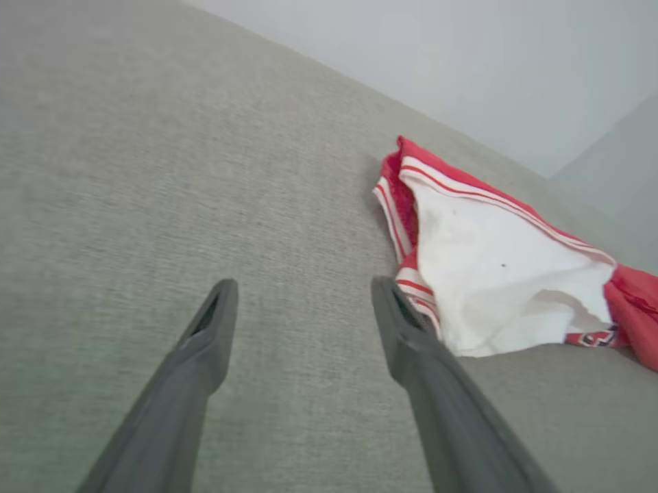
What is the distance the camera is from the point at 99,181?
0.520 feet

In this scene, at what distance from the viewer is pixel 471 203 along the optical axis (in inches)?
8.99

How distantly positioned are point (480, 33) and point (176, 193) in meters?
0.59

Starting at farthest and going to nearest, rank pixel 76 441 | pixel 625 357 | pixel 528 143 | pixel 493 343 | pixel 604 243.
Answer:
pixel 528 143, pixel 604 243, pixel 625 357, pixel 493 343, pixel 76 441

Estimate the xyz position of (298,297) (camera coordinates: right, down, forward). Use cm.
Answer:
(-1.6, 2.6, 17.5)

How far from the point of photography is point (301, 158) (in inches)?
9.29

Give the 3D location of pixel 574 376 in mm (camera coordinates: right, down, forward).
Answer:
(175, 93, 251)

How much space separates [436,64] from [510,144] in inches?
10.46

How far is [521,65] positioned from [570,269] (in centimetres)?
53.0

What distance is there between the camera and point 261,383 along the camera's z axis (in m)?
0.15

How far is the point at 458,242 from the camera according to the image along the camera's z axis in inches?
8.31

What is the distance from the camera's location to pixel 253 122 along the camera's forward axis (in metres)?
0.24

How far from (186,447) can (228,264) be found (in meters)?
0.11

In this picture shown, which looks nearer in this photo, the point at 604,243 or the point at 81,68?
the point at 81,68

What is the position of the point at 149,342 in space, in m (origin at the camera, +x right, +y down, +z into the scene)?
(-0.073, 0.039, 0.134)

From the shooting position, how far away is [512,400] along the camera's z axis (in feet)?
0.70

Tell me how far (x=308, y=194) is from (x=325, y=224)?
0.02m

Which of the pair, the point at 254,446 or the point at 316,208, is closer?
the point at 254,446

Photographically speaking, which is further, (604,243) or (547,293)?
(604,243)

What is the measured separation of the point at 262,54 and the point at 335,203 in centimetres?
19.5

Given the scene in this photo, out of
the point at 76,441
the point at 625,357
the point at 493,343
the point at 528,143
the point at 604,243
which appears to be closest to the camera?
the point at 76,441

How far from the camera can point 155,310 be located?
141 mm

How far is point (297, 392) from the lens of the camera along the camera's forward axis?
15.4cm
